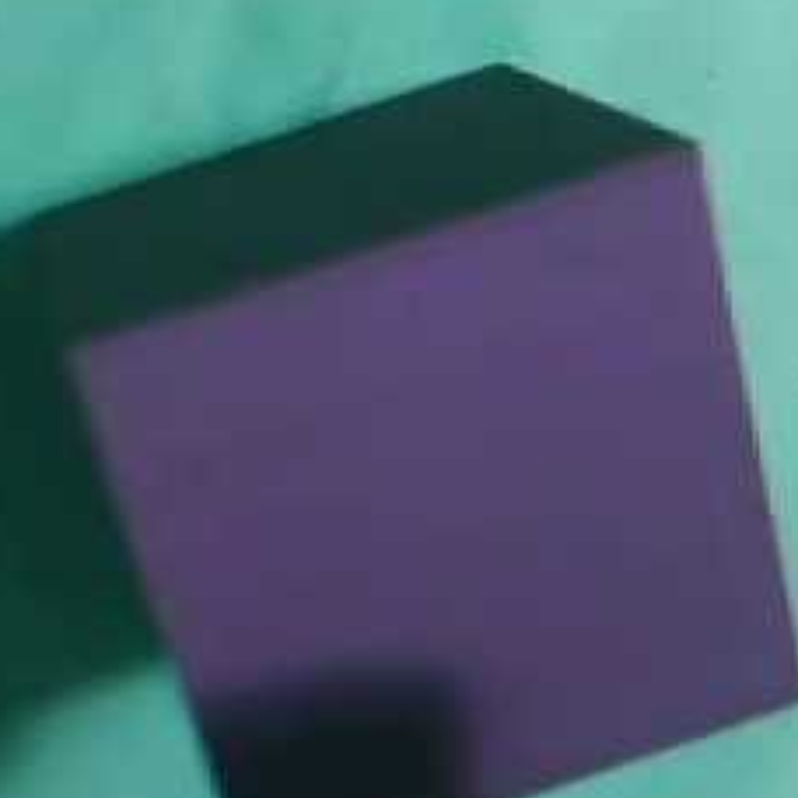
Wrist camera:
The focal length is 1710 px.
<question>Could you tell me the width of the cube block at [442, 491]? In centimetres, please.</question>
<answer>6</answer>
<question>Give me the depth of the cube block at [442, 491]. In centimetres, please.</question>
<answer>16</answer>
